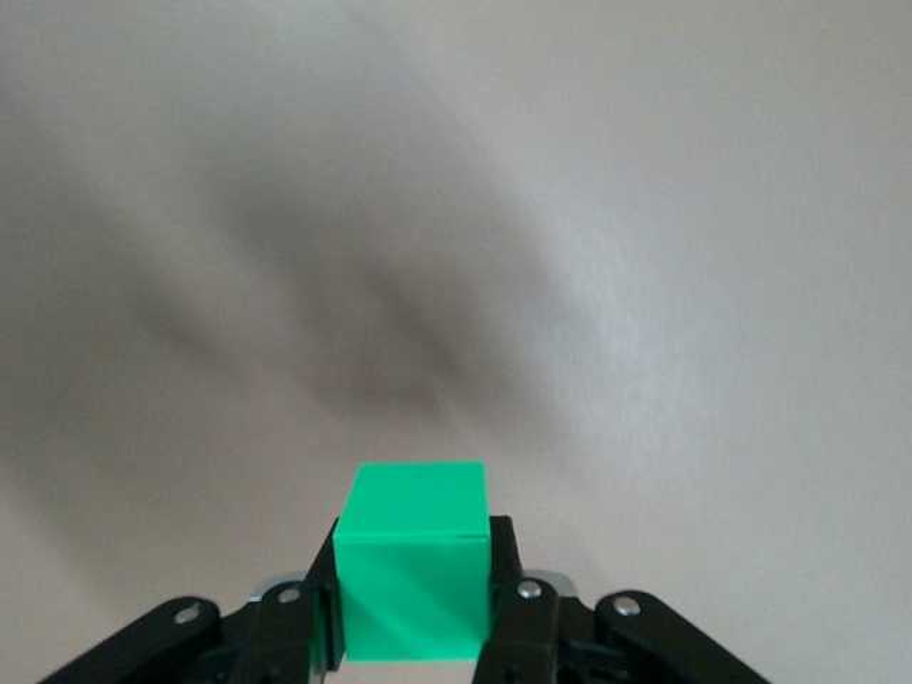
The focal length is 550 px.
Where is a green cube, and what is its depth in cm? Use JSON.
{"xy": [415, 577], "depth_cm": 12.3}
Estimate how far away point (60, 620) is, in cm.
27.5
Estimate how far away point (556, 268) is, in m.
0.23
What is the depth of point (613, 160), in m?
0.22
